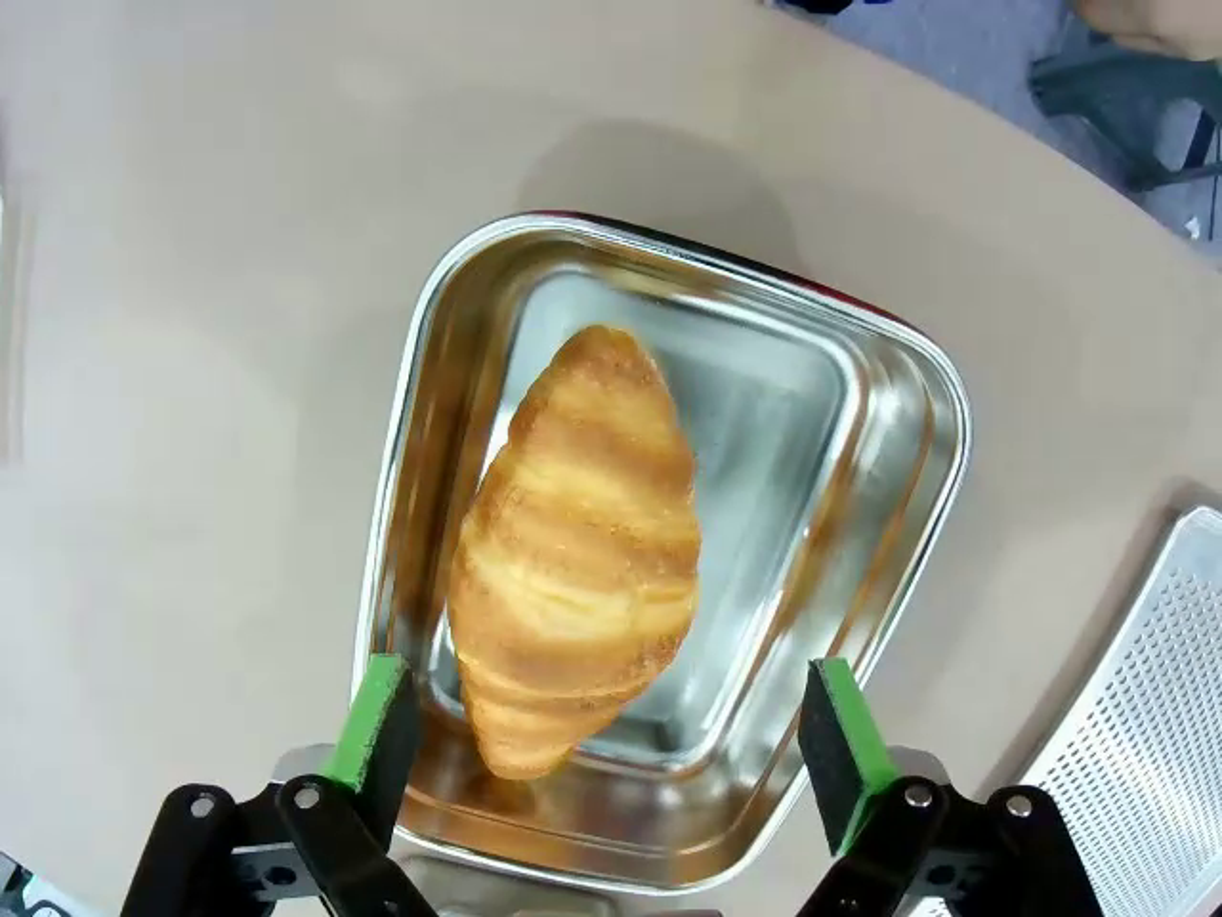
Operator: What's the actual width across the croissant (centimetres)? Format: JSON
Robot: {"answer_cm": 6.6}
